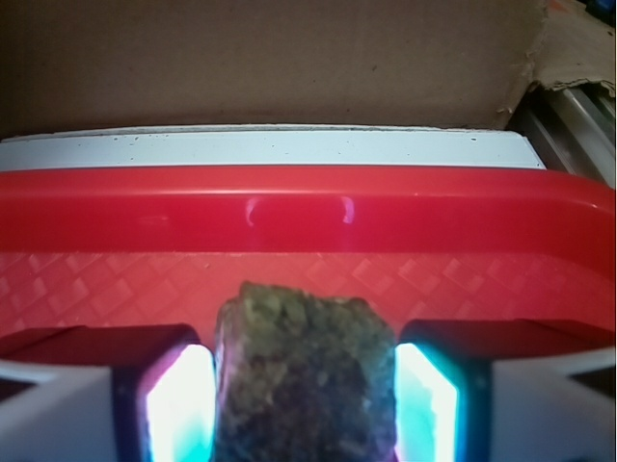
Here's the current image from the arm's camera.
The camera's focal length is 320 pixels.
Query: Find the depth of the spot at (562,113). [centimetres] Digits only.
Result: 10.8
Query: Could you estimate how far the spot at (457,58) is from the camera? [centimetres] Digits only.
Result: 10.5
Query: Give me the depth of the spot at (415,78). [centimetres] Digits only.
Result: 11.0
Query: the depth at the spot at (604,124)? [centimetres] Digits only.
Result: 9.8
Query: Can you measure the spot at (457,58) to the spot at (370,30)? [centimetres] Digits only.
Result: 3.3
